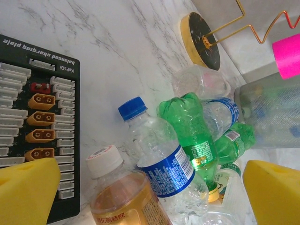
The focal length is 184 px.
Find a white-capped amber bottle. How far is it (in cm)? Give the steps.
Location: (119, 199)
Edge pixels: (91, 210), (148, 180)
Apparent size = sqrt((148 - 91)^2 + (210 - 180)^2) = 64 px
Actual size: about 5.4 cm
Distance from the camera = focal length * actual size / apparent size = 184 * 5.4 / 64 = 15.5 cm
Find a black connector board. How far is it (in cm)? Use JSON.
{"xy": [42, 108], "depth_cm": 14.7}
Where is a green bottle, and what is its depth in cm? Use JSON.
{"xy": [192, 126], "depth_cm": 25.1}
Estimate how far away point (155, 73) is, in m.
0.301
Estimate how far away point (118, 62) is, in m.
0.248
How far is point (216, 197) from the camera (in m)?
0.265
